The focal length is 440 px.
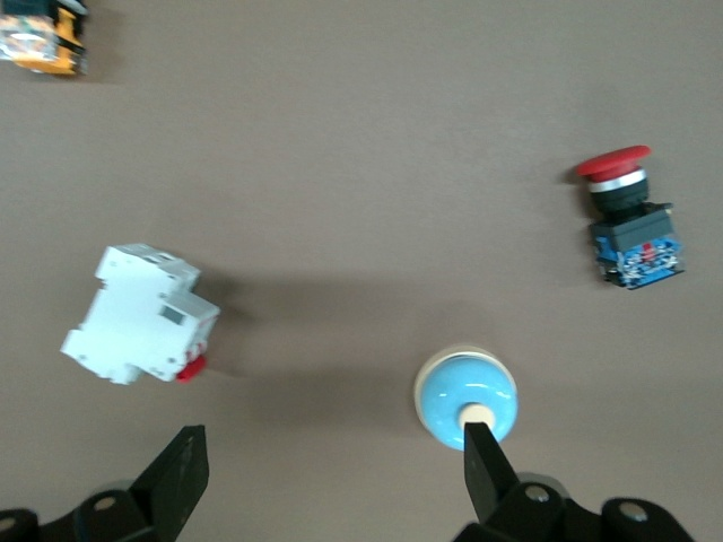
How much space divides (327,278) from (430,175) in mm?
93

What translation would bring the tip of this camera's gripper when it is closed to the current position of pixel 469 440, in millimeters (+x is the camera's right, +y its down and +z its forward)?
(44, -7, -27)

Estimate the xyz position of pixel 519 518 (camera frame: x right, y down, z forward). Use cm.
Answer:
(3.4, 5.4, 9.5)

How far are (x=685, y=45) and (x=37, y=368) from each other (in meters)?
0.47

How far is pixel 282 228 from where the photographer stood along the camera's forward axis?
0.924ft

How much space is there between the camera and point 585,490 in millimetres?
300

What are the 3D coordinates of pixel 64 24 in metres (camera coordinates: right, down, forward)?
(-0.173, -0.144, 0.251)

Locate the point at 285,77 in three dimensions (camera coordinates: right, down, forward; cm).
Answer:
(-4.8, -12.1, 26.8)

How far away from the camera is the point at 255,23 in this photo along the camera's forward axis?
0.866ft

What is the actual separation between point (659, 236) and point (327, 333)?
207 mm

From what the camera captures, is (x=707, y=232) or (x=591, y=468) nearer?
(x=707, y=232)

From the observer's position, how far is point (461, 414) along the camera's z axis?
0.25 metres

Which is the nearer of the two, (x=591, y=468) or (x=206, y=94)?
(x=206, y=94)

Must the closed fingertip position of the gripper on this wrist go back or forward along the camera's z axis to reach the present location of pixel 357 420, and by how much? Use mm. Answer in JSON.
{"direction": "forward", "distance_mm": 135}

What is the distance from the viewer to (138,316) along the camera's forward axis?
25.6 centimetres

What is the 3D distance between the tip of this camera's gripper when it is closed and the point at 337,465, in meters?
0.16

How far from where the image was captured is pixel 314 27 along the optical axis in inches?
10.38

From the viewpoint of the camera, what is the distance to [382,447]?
0.986ft

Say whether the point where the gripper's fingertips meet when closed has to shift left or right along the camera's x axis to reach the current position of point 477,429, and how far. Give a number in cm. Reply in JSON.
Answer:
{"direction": "right", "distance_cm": 4.7}

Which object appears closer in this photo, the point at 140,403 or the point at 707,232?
the point at 707,232

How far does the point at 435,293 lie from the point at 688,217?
0.17 m

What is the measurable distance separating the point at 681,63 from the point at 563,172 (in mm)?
92

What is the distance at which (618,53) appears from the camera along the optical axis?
0.856 feet

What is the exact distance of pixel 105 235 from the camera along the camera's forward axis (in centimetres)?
28.6

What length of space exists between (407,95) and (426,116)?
0.058 feet
